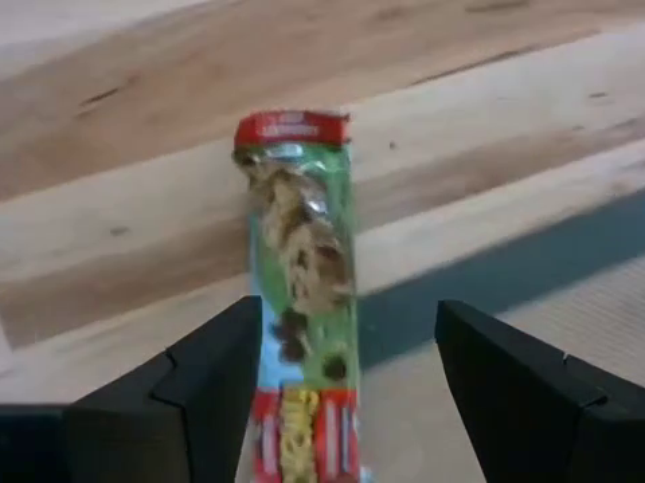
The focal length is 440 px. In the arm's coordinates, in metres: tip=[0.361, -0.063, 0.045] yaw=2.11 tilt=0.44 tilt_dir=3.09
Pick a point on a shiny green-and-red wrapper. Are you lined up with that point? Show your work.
Shiny green-and-red wrapper: pixel (304, 302)
Spot straight below the gripper: (320, 304)
Offset right in the image ≈ -0.005 m
Offset up in the image ≈ 0.001 m
Image right, in the arm's axes = (cos(yaw), sin(yaw)) = (cos(2.11), sin(2.11)) = (-0.513, 0.858)
Image up, in the arm's axes = (-sin(yaw), cos(yaw)) = (-0.858, -0.513)
Move = offset right × image right + offset up × image up = -0.005 × (-0.513, 0.858) + 0.001 × (-0.858, -0.513) = (0.002, -0.005) m
New position = tip + move = (0.361, -0.063) + (0.002, -0.005) = (0.363, -0.068) m
Distance to move = √(0.002² + (-0.005)²) = 0.005 m
Lined up (within 0.02 m)? 0.005 < 0.02, so yes
